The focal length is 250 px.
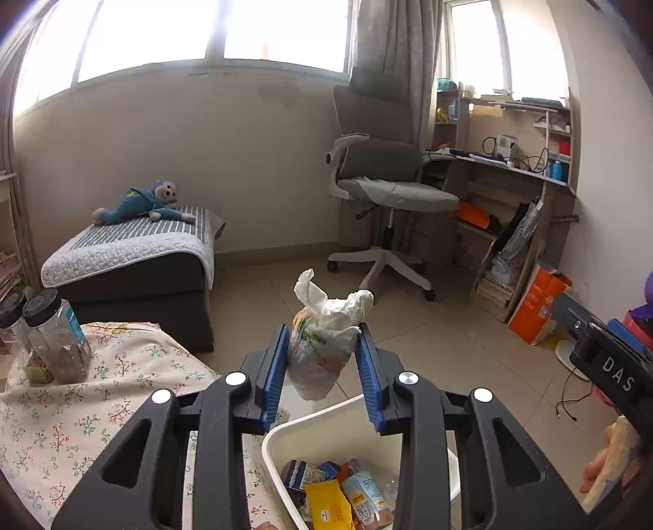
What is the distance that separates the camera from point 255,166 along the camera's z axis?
1.13 metres

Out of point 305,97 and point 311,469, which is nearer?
point 311,469

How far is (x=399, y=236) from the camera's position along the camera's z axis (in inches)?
57.91

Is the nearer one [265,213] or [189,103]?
[189,103]

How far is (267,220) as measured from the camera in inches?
50.30

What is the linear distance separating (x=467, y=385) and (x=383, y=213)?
103.9cm

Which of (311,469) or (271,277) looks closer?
(311,469)

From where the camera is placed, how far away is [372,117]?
1094 mm

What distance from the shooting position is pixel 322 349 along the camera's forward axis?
4.19 inches

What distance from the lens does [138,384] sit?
0.967 ft

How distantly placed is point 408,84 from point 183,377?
1651mm

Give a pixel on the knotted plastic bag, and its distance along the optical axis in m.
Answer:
[325,347], 0.107 m

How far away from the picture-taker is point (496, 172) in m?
1.13

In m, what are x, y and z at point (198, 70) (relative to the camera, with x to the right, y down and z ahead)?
(-0.567, -0.923, 0.781)

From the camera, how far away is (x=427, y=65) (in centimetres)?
99.5

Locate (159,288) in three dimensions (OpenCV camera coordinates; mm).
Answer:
(-420, 49, 555)

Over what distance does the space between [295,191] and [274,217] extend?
17.4 cm

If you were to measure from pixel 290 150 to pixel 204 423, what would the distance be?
1.29 meters
